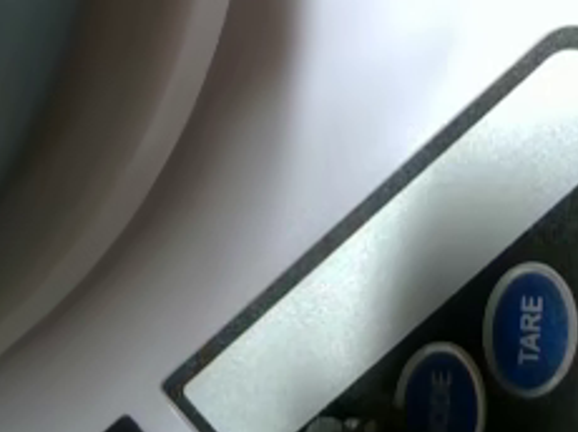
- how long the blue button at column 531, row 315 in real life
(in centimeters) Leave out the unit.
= 1.5
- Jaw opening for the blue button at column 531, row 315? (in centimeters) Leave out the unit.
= 1.1
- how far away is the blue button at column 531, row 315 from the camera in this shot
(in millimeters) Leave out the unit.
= 96
